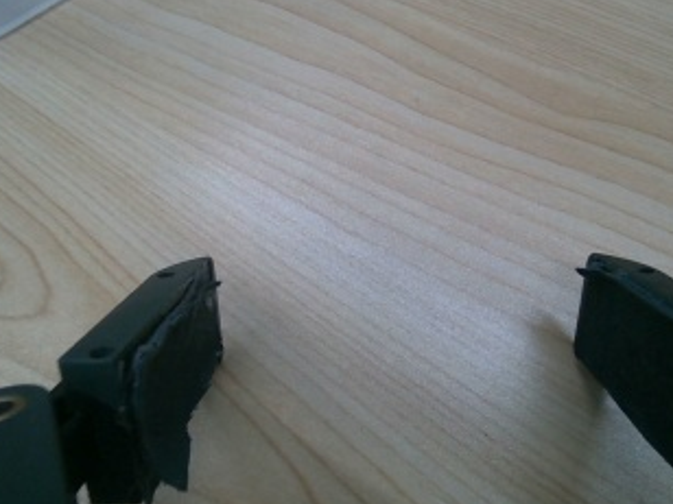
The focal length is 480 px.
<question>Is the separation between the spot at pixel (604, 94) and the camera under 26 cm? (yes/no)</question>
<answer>Yes.</answer>
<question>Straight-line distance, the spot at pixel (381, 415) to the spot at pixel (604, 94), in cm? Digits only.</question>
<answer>11</answer>
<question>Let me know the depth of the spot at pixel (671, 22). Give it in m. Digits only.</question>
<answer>0.15</answer>
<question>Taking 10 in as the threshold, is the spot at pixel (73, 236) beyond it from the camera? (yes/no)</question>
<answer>No.</answer>
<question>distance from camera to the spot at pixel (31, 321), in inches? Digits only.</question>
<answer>4</answer>
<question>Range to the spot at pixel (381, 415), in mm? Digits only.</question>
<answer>98</answer>
